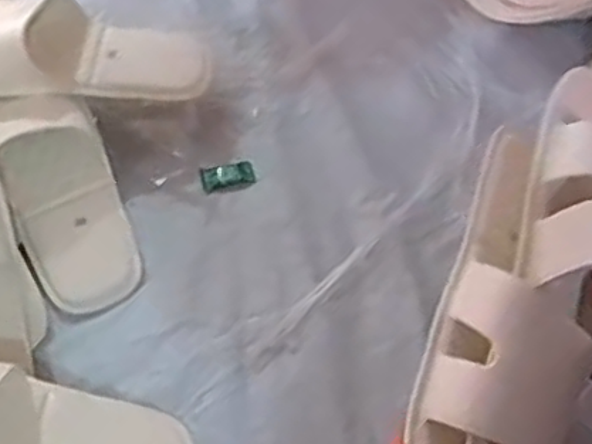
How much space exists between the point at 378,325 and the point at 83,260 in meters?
0.237

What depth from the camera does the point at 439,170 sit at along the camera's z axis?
66.6 centimetres

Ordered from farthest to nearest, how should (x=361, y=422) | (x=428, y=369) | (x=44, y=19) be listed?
(x=44, y=19) → (x=361, y=422) → (x=428, y=369)

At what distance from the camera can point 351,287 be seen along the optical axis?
62.7 centimetres

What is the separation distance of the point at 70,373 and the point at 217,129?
239 millimetres

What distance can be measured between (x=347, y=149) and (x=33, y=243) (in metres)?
0.276

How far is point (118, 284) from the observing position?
633 mm

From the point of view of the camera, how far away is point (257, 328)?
0.613 metres

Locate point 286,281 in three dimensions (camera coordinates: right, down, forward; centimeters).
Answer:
(-0.9, 4.6, 63.0)

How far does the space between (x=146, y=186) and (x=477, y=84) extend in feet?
0.993

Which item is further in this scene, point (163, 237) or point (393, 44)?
point (393, 44)

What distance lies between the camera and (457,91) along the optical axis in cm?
71.3

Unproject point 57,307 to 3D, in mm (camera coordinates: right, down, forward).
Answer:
(-187, 67, 623)

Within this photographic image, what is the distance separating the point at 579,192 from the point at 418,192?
0.207 metres

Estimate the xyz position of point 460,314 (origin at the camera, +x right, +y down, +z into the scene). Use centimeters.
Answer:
(9.4, 5.3, 47.7)

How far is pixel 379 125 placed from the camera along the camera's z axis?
0.703 m

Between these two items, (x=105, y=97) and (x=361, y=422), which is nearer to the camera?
(x=361, y=422)

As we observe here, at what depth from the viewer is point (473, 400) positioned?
1.439 ft

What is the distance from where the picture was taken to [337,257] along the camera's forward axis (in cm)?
63.9

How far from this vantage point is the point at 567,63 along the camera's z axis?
729 mm

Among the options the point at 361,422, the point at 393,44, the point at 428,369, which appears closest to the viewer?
the point at 428,369

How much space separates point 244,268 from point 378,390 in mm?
139

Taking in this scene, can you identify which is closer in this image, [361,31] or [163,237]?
[163,237]
